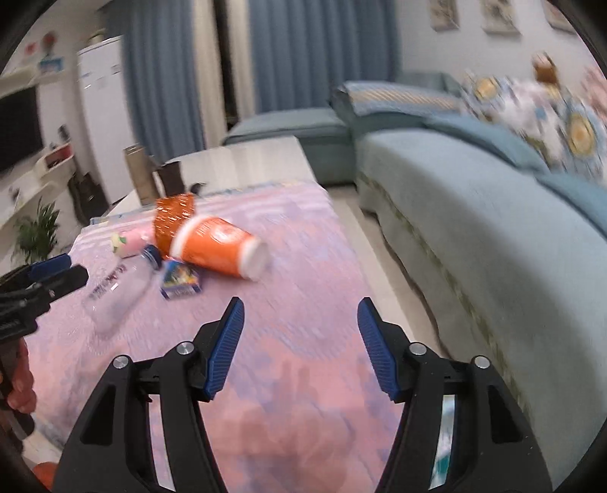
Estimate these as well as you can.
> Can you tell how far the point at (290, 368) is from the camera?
19.7 cm
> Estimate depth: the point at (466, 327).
44.4 cm
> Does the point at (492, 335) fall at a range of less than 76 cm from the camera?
yes
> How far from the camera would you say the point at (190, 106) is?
178.0 cm
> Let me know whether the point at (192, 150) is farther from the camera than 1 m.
yes
